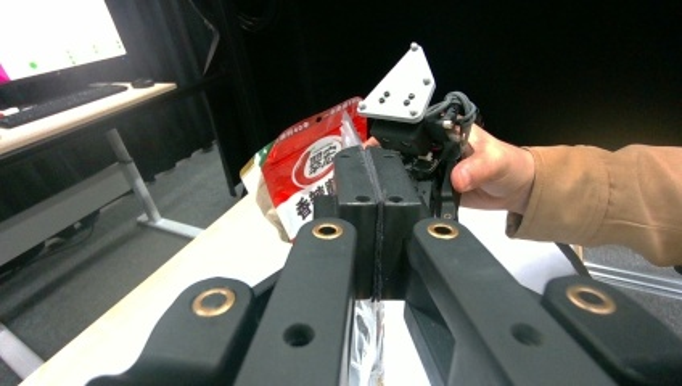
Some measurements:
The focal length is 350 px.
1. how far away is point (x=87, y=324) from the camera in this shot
1.357 metres.
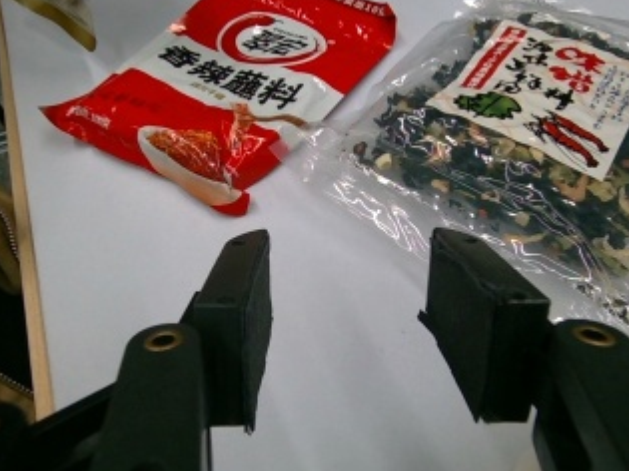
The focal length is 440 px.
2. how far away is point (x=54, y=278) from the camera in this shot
0.222 metres.
